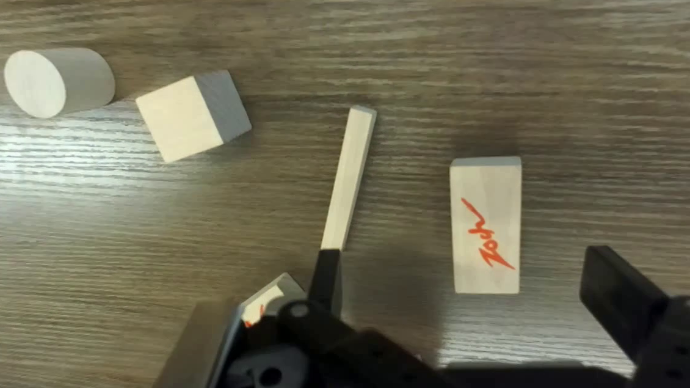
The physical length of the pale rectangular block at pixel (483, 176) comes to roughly 5.9 cm.
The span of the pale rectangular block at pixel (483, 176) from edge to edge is 2.8 cm.
